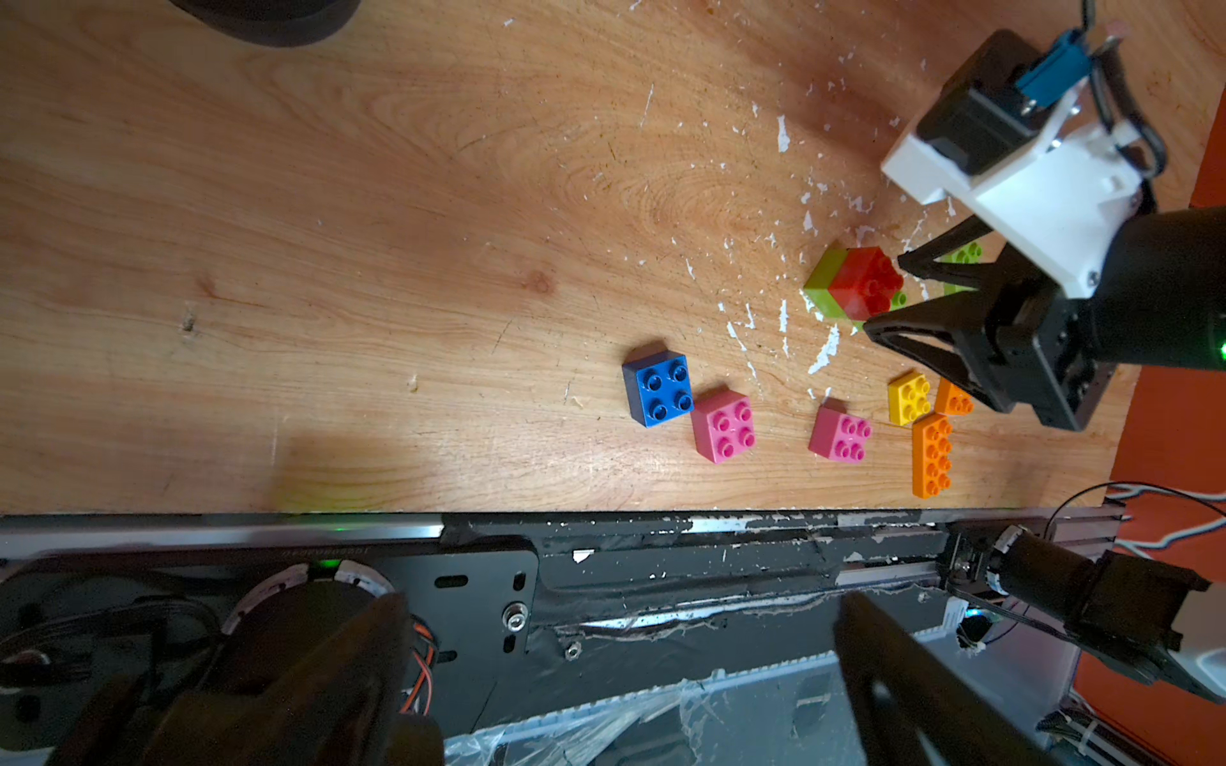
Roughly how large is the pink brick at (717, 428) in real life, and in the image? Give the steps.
Actual size ≈ 3.6 cm
Opposite edges: (694, 435), (752, 418)
Size in pixels = √((752 - 694)² + (435 - 418)²) = 60 px
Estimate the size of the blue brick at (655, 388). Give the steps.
Actual size ≈ 3.5 cm
Opposite edges: (627, 395), (689, 382)
Size in pixels = √((689 - 627)² + (395 - 382)²) = 63 px
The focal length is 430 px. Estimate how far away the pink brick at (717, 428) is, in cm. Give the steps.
Depth = focal length × actual size / size in pixels = 430 × 3.6 / 60 = 25.8 cm
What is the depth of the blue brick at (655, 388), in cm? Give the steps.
Depth = focal length × actual size / size in pixels = 430 × 3.5 / 63 = 23.9 cm
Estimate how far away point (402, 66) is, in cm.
18.1
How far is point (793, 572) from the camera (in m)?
0.335
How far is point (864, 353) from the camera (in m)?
0.324
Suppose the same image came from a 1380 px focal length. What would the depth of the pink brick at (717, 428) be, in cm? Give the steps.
Depth = focal length × actual size / size in pixels = 1380 × 3.6 / 60 = 82.8 cm
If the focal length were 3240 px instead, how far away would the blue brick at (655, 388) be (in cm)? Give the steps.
Depth = focal length × actual size / size in pixels = 3240 × 3.5 / 63 = 180.0 cm
